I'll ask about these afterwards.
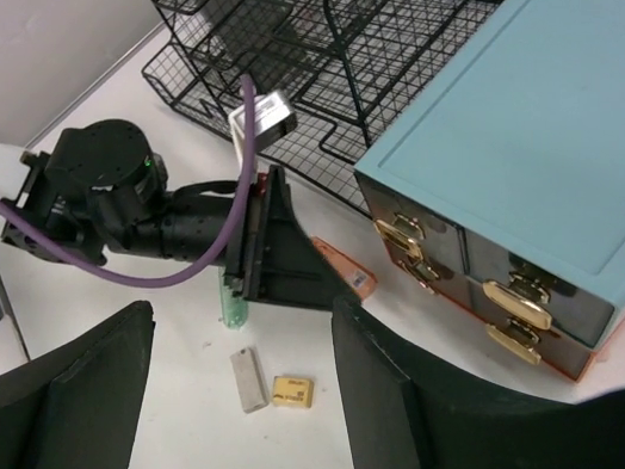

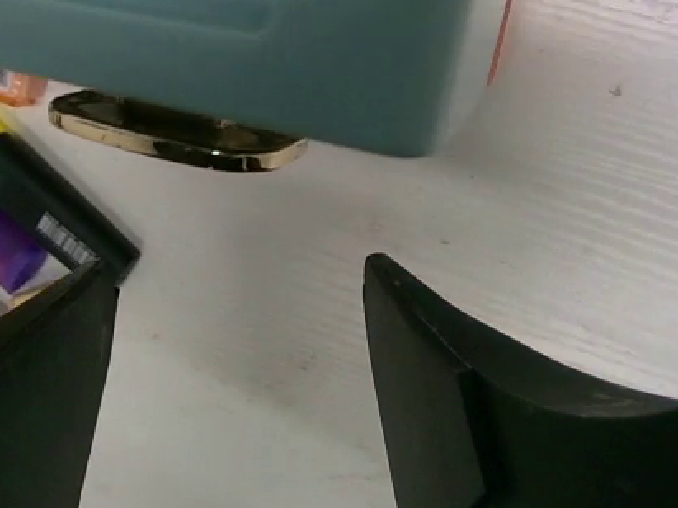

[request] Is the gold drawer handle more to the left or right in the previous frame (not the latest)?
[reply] right
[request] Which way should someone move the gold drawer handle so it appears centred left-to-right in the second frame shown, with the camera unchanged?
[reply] right
